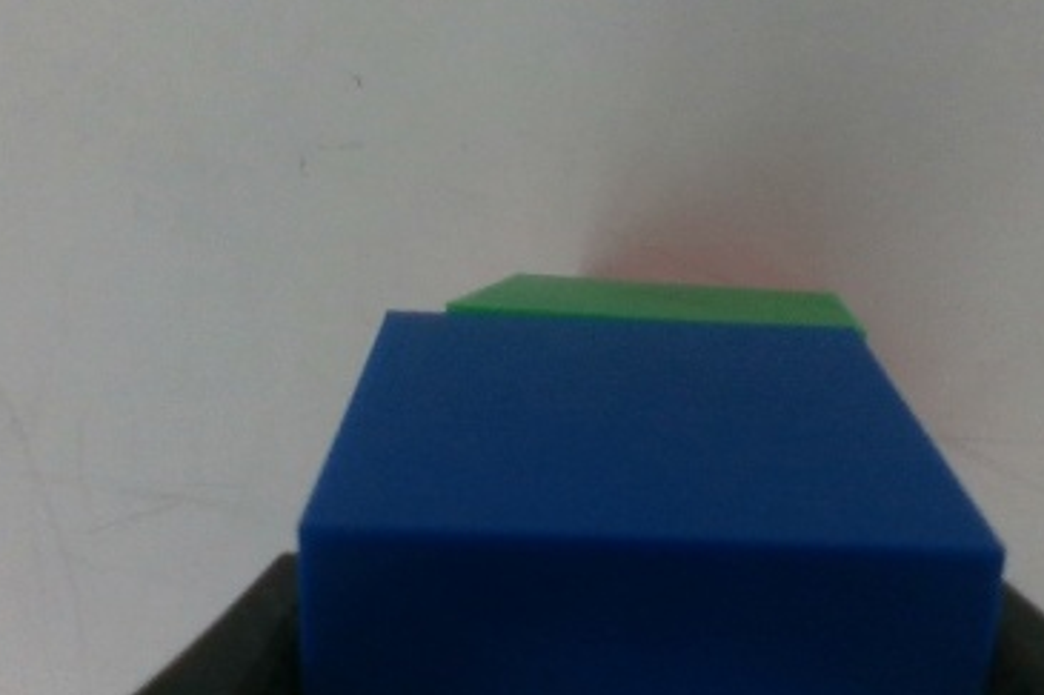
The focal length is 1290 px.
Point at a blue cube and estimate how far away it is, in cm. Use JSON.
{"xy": [653, 556], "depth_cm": 9.3}
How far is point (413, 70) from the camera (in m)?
0.25
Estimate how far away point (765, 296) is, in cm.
23.7
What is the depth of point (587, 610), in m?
0.09
